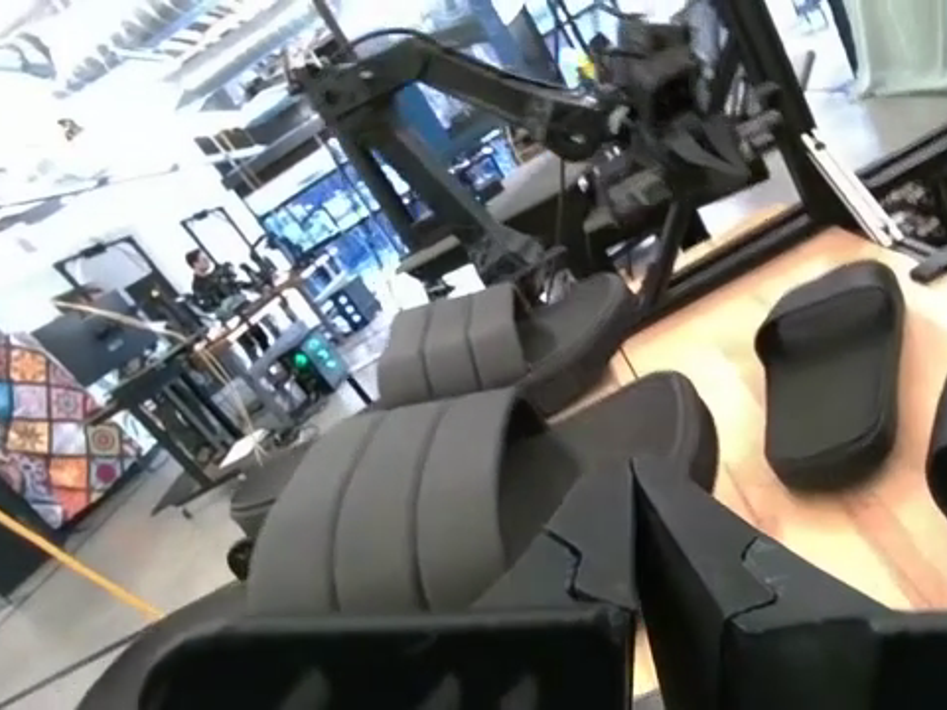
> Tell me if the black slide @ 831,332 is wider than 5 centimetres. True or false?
true
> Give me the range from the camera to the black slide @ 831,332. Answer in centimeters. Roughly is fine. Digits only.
47
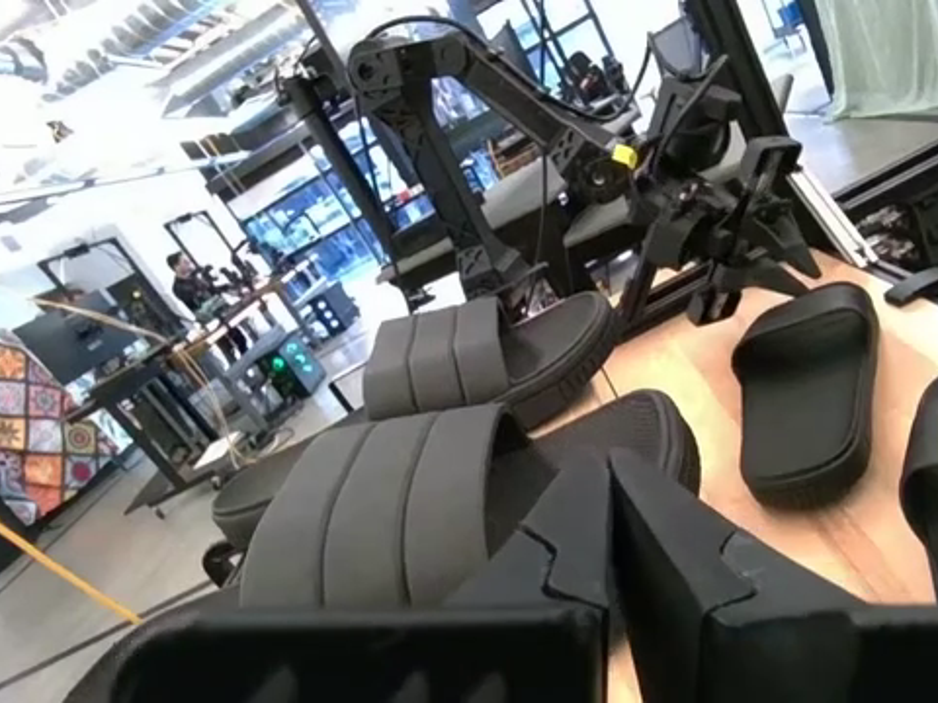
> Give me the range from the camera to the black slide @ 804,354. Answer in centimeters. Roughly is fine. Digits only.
47
